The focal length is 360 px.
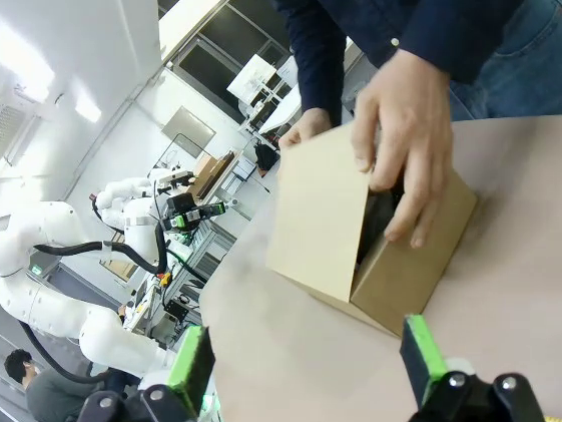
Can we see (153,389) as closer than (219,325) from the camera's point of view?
Yes

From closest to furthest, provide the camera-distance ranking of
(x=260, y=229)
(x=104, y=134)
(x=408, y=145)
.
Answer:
(x=408, y=145) < (x=260, y=229) < (x=104, y=134)

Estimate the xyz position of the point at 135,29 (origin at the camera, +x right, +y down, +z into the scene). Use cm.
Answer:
(-166.9, -208.9, 357.5)

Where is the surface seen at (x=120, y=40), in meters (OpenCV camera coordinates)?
(-1.772, -1.891, 3.435)

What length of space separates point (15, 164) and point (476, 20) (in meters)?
3.711

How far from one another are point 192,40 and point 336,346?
6.190m

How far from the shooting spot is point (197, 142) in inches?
227.20

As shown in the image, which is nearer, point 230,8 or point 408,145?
point 408,145

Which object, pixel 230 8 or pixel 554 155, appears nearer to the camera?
pixel 554 155

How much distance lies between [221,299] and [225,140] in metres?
5.250

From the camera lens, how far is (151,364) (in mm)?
805

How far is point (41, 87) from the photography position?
2475 mm

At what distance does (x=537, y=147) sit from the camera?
331mm

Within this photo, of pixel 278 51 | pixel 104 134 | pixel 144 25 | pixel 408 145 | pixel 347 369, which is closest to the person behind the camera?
pixel 408 145

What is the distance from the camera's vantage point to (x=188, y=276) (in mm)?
2242

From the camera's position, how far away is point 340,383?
375 mm

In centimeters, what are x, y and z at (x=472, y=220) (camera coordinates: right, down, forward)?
(21.2, 0.9, 36.3)

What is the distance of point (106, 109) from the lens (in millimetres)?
4604

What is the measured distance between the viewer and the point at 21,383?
70.38 inches

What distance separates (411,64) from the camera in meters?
0.295

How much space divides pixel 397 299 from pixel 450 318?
0.185 ft

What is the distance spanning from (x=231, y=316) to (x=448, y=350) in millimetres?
549

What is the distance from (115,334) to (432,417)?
830 millimetres
